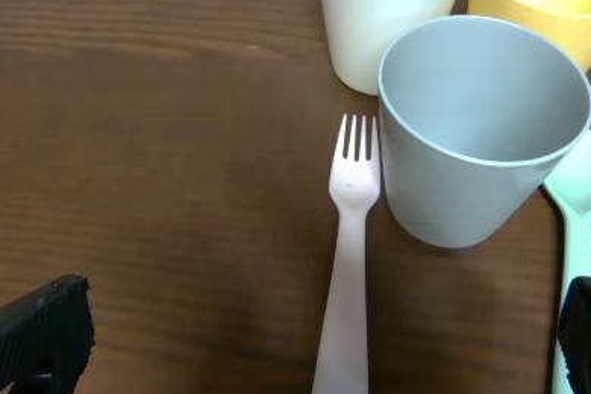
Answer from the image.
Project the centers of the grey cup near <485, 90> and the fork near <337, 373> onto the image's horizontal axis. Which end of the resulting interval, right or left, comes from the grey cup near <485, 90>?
right

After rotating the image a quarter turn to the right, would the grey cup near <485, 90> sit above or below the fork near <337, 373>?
below

